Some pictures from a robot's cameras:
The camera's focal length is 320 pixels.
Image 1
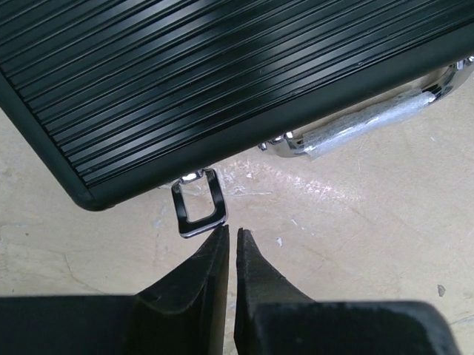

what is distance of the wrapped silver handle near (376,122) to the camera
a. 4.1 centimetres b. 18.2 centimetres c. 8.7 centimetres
b. 18.2 centimetres
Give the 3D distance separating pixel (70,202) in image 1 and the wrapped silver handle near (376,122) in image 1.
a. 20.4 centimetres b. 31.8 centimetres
a. 20.4 centimetres
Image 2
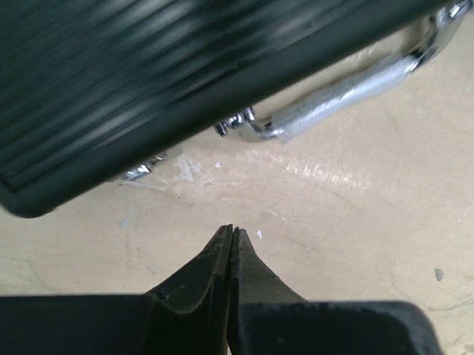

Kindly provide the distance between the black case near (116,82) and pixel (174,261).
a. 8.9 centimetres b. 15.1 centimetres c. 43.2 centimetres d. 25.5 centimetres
b. 15.1 centimetres
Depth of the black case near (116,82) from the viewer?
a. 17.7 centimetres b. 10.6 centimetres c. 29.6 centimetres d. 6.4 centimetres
b. 10.6 centimetres
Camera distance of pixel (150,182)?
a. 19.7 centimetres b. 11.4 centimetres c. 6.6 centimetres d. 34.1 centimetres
a. 19.7 centimetres
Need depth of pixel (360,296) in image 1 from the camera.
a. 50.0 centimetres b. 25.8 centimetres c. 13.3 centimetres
b. 25.8 centimetres
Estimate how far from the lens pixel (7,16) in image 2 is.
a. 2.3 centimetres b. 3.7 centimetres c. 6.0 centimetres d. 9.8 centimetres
d. 9.8 centimetres
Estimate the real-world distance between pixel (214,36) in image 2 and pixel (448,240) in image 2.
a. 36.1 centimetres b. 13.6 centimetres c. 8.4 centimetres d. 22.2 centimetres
d. 22.2 centimetres
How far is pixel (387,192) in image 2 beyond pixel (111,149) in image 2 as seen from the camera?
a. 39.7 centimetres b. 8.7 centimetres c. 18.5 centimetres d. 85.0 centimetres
b. 8.7 centimetres
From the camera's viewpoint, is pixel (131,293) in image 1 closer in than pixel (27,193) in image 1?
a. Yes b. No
b. No
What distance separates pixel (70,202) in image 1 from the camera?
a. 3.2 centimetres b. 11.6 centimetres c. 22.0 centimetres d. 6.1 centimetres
c. 22.0 centimetres
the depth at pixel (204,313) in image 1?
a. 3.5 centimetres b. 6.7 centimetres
b. 6.7 centimetres
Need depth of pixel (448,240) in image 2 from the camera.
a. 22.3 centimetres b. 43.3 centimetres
a. 22.3 centimetres
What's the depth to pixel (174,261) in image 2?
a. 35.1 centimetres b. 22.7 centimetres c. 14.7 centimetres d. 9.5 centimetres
b. 22.7 centimetres
